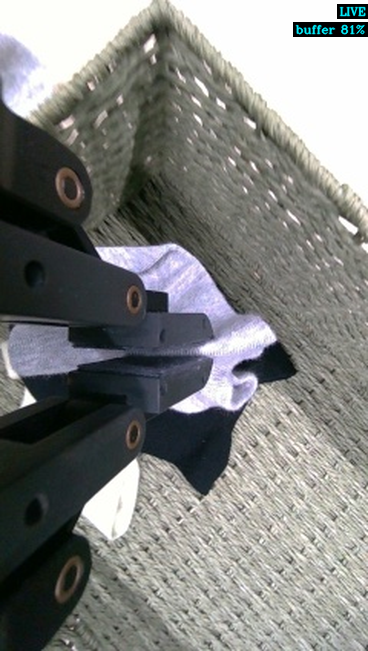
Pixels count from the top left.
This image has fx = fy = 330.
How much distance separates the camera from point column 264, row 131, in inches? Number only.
4.8

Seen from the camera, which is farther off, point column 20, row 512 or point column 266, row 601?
point column 266, row 601

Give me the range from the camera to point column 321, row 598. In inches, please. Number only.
9.0

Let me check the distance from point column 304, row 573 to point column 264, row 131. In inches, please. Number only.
10.7

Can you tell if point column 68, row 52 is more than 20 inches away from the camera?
No.

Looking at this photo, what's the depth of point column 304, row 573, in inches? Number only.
9.0

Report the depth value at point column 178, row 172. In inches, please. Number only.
8.2

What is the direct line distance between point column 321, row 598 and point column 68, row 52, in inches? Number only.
16.6

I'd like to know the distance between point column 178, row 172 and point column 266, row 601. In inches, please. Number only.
11.5

